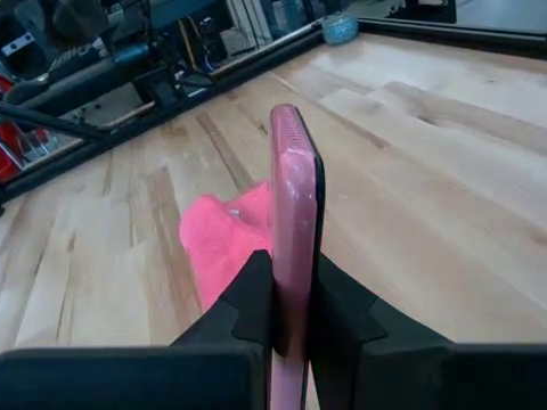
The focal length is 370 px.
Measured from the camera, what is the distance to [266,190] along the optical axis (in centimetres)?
32.3

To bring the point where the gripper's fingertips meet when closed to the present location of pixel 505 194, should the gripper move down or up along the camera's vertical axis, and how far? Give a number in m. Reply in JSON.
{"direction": "up", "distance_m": 0.026}

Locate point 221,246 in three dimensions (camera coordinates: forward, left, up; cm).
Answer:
(27.2, 3.9, -3.1)

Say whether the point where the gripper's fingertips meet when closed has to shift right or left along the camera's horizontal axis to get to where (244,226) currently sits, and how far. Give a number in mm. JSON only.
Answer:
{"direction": "left", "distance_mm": 27}

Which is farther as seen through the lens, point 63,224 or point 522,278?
point 63,224

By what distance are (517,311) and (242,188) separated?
0.867 ft

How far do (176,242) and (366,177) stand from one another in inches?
7.54

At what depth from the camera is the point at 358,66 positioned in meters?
0.55

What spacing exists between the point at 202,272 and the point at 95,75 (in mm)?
824

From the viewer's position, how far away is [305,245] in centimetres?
7.3

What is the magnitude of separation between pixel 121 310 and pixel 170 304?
0.162 ft

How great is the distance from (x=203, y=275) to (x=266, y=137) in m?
0.26

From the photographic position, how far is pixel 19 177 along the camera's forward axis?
2.185 ft

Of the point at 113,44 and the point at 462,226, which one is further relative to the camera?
the point at 113,44

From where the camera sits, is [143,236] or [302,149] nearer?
[302,149]

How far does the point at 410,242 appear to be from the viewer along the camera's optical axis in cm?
26.1

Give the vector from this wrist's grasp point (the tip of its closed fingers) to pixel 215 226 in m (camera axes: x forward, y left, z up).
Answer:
(0.187, 0.051, 0.002)

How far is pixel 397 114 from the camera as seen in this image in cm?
40.4

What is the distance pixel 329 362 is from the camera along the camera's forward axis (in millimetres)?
73

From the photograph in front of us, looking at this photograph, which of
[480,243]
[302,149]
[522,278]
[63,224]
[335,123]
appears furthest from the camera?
[63,224]

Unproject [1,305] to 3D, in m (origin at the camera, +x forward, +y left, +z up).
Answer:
(0.376, 0.292, -0.109)

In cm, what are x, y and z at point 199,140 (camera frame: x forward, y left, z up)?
(54.4, 11.0, 9.6)

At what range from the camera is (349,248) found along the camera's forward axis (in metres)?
0.28

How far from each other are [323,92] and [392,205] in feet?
0.92

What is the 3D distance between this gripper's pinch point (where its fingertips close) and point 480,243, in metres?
0.18

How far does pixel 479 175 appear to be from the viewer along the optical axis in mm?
289

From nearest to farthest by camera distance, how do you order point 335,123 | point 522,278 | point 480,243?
point 522,278 → point 480,243 → point 335,123
